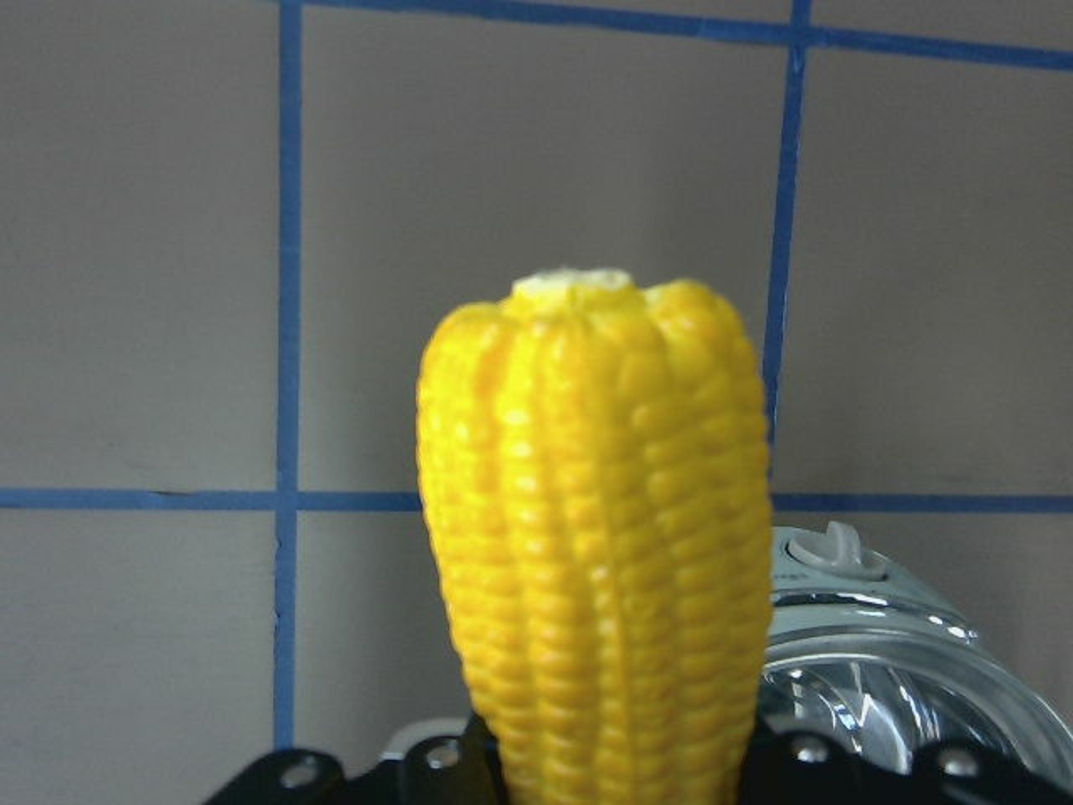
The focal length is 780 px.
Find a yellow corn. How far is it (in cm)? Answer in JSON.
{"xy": [594, 426], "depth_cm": 9.6}
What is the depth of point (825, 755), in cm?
11.0
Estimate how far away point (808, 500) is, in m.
0.412
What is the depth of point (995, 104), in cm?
40.0
